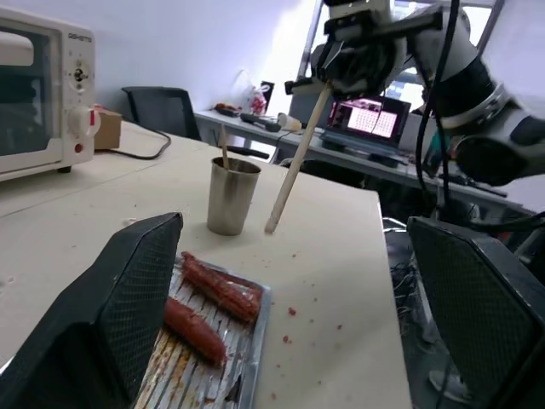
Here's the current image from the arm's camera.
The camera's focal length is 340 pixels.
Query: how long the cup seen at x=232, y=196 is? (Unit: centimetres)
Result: Around 10.0 centimetres, longest side.
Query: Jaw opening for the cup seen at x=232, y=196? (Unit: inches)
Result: Looks like 2.0 inches.
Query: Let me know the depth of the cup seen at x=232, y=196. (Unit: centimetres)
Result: Estimated at 40.9 centimetres.
